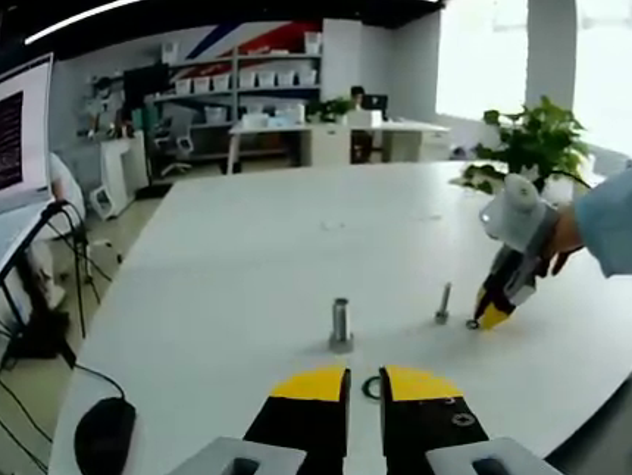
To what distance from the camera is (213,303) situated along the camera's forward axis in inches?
17.64

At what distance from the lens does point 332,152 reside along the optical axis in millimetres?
3086

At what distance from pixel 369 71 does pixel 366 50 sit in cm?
41.9

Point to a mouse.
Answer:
(105, 441)

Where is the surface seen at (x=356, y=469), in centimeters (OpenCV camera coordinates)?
(2.7, 20.5, 21.7)

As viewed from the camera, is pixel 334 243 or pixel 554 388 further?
pixel 334 243

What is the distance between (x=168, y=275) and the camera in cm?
52.1

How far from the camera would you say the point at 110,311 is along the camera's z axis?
420mm

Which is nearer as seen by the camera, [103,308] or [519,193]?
[519,193]

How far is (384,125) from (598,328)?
3.171m

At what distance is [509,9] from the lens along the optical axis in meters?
2.241

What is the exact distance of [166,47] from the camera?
4.167 meters

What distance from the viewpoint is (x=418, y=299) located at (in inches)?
17.35

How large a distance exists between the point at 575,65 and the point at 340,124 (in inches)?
97.27

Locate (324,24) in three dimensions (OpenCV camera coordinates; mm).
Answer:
(18, -3800, 4636)

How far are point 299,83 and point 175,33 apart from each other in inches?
100.93

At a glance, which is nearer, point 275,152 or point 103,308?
point 103,308

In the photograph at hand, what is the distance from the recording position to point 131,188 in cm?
343.5
